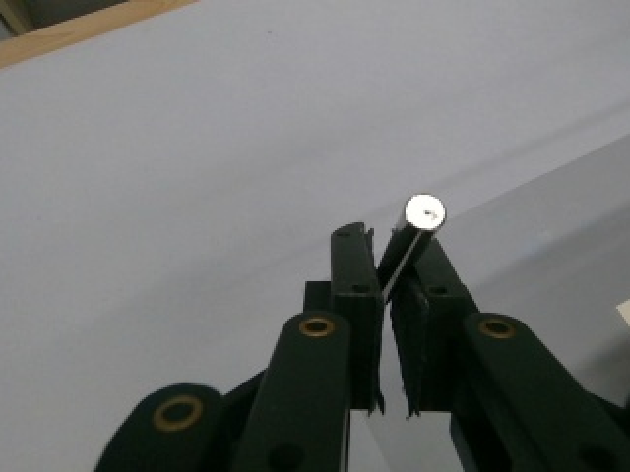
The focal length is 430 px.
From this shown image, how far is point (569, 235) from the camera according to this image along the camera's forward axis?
19.4cm

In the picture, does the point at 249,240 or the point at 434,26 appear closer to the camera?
the point at 249,240

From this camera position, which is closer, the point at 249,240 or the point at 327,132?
the point at 249,240

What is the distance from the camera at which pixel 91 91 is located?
0.845 feet

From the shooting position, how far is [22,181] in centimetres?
22.6

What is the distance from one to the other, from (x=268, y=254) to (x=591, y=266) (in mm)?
146

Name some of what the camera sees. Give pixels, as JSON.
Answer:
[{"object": "thin metal rod", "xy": [416, 231]}]

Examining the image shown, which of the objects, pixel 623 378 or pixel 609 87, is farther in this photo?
pixel 609 87

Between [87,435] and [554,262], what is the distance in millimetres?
204

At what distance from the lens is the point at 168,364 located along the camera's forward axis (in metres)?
0.17

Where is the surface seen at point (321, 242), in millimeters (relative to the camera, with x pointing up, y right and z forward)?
(-3, 4, 198)

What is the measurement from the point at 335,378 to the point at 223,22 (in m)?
0.28

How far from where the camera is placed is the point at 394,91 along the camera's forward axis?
24.6 centimetres

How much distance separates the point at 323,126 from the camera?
23.5cm

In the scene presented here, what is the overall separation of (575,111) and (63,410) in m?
0.29

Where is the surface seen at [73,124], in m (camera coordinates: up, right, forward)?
(0.063, -0.135, 0.244)

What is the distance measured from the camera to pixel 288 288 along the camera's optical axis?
18.8 cm

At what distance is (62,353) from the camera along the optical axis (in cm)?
17.9
